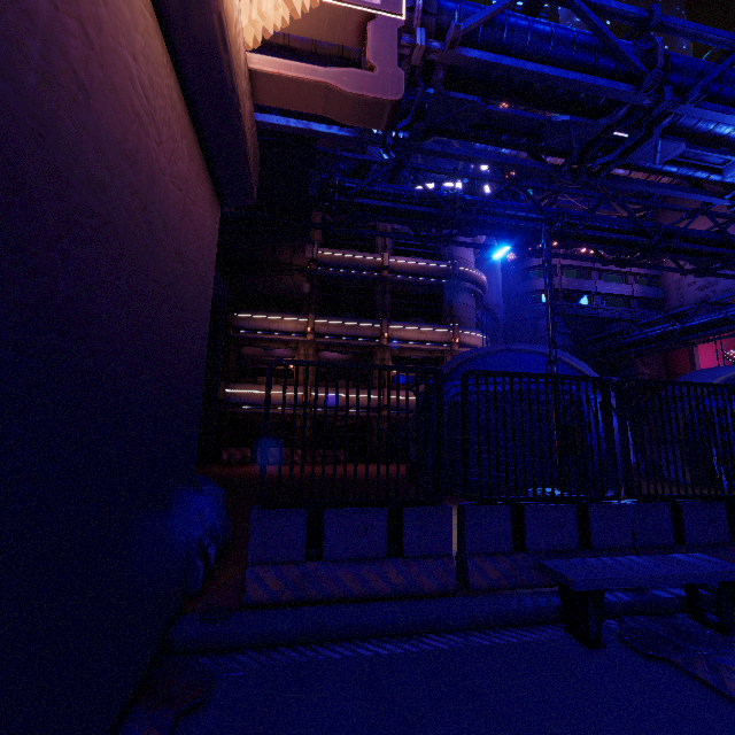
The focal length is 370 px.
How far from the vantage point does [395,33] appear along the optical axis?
463cm

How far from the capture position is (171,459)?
10.9ft

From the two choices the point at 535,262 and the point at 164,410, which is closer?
the point at 164,410

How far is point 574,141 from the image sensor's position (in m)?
8.24

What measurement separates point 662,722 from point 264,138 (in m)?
12.7

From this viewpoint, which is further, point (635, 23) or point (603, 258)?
point (603, 258)

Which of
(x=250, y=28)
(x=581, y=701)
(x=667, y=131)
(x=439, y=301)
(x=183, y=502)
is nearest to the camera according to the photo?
(x=581, y=701)

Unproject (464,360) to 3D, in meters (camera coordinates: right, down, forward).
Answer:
(3.48, -0.27, 13.20)

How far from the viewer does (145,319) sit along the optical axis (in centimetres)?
260

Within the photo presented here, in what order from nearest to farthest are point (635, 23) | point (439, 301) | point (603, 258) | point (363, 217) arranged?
point (635, 23) < point (363, 217) < point (603, 258) < point (439, 301)

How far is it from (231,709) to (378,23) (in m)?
7.18

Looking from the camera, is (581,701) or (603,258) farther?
(603,258)

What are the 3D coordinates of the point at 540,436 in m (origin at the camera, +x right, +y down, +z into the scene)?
(2.48, 1.00, 5.27)

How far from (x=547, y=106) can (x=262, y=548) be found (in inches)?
392

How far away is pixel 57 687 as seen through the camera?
182 cm

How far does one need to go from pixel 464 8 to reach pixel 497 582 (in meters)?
9.53

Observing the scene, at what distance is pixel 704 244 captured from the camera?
58.1 feet

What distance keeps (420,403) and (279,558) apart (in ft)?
32.9

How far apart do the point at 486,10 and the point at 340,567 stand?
359 inches

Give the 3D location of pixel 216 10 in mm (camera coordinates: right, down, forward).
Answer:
(-1116, -2634, 2715)

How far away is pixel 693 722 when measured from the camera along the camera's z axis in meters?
2.68

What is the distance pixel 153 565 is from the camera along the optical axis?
301 cm

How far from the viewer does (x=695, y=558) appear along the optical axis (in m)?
4.30
